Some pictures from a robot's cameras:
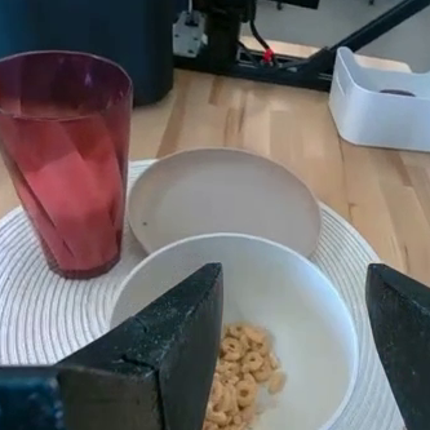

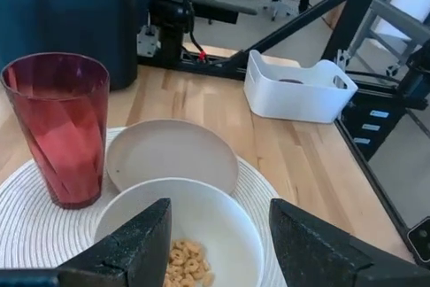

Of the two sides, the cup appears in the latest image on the left.
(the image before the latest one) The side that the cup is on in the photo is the left.
